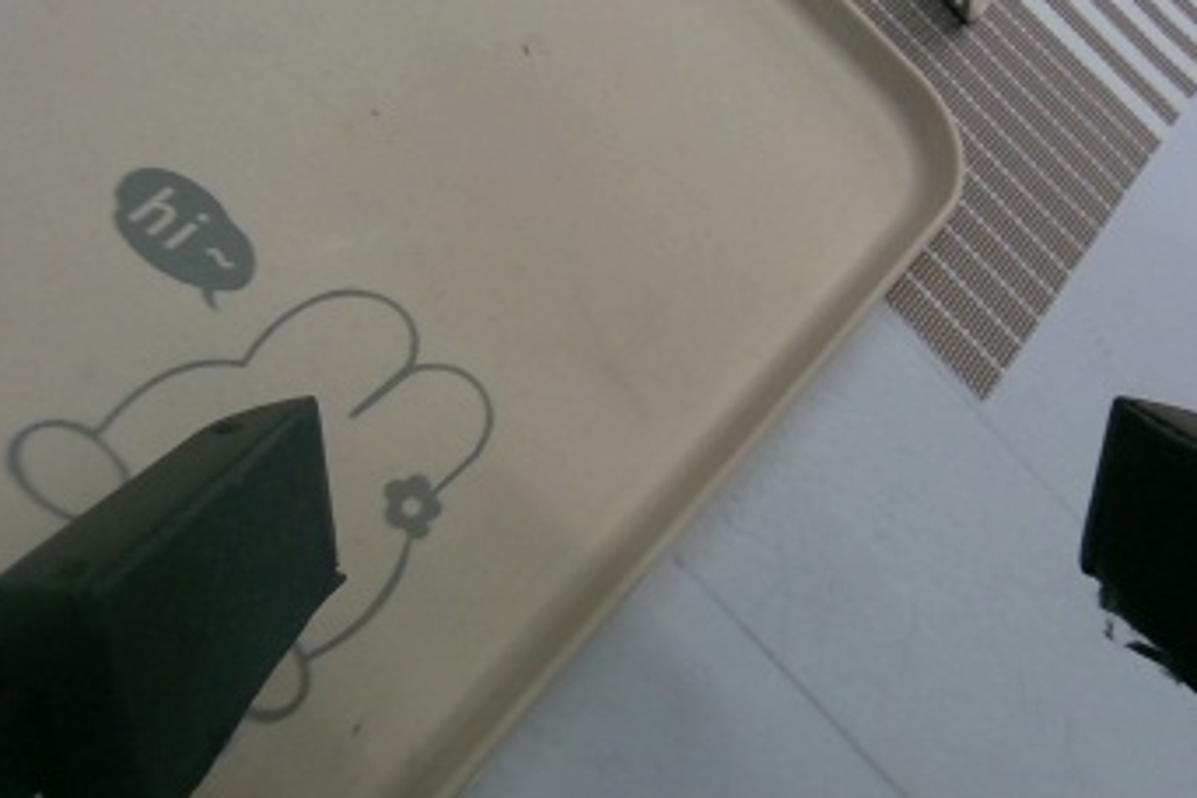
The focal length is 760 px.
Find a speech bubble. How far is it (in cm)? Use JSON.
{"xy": [176, 225], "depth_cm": 15.2}
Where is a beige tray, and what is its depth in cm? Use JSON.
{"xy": [568, 180], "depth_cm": 18.4}
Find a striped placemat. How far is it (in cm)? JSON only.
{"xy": [1065, 78], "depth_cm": 27.1}
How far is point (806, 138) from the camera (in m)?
0.214
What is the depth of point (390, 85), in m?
0.177
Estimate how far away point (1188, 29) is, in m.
0.310
